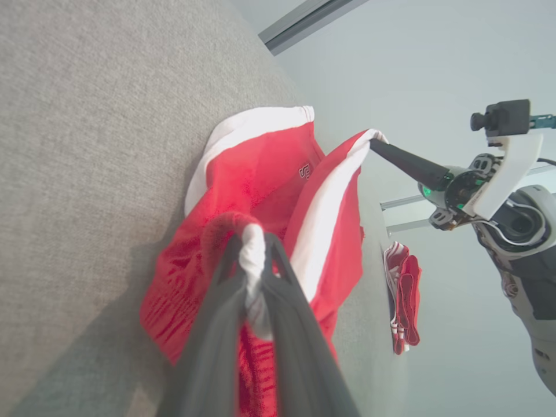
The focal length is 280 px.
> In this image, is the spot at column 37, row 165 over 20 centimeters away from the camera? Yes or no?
no
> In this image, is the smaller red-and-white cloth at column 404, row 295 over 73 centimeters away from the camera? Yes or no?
no
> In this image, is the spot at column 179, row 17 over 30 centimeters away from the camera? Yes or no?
no
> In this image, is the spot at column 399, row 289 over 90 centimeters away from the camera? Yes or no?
no
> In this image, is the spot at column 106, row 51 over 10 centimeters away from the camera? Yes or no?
yes
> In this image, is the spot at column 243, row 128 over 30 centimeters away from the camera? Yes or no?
no
